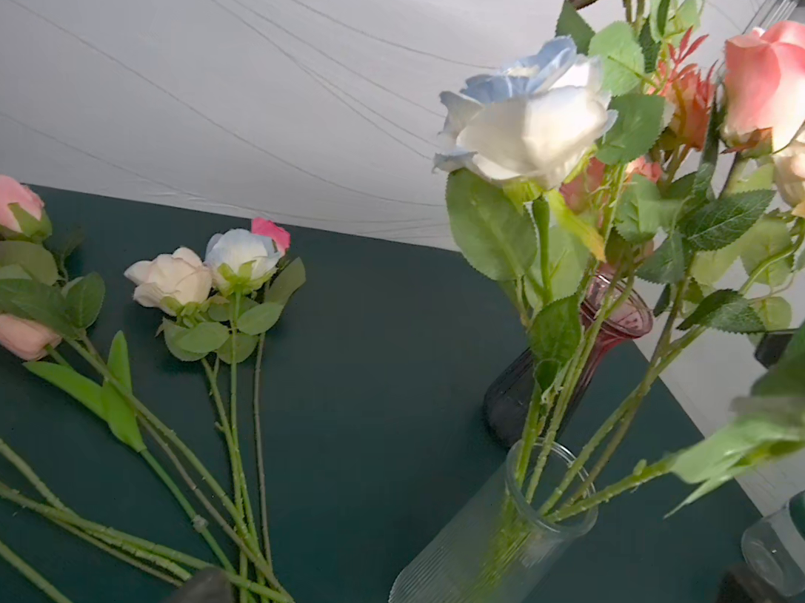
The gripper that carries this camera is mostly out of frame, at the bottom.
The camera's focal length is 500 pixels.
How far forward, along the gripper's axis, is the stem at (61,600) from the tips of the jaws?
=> About 150 mm.
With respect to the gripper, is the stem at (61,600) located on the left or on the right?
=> Left.
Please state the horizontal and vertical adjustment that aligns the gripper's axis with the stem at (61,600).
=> Left: 268 mm, then down: 212 mm.
